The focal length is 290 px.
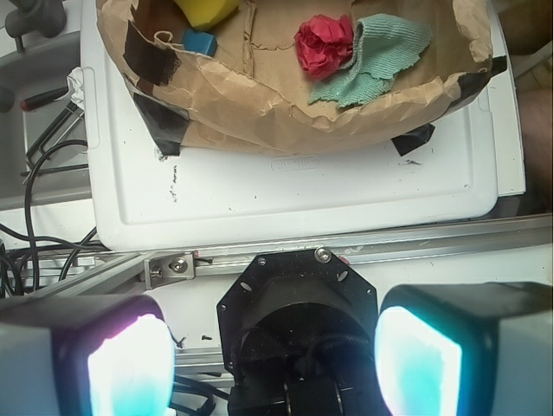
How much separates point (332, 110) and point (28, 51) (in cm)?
37.8

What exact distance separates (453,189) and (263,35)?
258 mm

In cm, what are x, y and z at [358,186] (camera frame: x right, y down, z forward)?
(9.8, -2.6, 29.0)

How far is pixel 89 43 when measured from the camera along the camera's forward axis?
30.7 cm

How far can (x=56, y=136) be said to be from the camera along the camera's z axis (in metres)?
0.312

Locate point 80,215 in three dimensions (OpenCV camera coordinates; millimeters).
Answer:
(-200, 4, 305)

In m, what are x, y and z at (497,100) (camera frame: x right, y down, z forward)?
(0.257, -0.122, 0.289)

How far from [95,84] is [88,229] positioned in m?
0.161

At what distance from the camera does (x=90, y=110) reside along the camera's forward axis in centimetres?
30.7

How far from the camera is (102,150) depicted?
303 mm

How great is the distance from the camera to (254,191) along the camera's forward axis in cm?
29.5

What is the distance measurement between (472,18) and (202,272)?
0.313 m

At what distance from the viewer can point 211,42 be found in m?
0.282

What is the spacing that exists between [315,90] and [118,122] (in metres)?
0.215

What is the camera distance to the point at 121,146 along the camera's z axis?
30.5 centimetres

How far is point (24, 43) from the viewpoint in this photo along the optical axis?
322 millimetres

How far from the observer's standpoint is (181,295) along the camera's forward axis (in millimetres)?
296

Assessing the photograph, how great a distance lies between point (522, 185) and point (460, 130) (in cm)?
8.9
